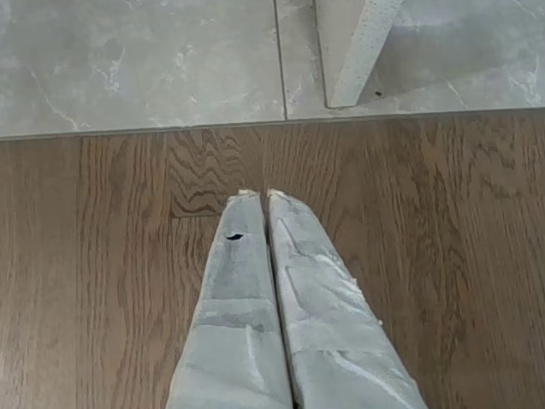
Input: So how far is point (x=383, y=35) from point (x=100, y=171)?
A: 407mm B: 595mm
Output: A
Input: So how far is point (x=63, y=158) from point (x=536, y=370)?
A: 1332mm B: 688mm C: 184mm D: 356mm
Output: B
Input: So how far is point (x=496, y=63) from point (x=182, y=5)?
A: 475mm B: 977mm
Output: A
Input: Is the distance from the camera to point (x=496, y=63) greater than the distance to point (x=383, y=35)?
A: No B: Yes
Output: B
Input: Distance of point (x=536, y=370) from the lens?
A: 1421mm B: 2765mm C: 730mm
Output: C
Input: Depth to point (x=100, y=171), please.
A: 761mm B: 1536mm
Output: A
